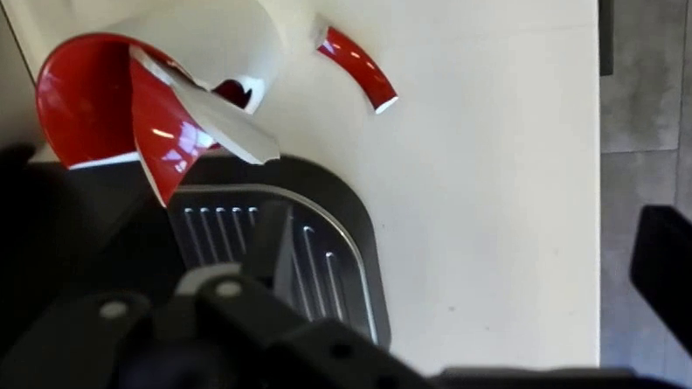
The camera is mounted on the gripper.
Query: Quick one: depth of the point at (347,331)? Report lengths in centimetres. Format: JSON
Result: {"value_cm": 9.6}
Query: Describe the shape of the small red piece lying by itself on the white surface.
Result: A curved arc
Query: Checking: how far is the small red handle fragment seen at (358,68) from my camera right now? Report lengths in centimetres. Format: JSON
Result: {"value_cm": 35.4}
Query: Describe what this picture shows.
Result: A broken white mug with a red interior lies on its side with broken pieces near a black ridged tray on a white surface, with dark gripper parts in the foreground.
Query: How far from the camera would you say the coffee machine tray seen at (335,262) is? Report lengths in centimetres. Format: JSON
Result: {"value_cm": 38.9}
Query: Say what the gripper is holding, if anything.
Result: Nothing that can be seen
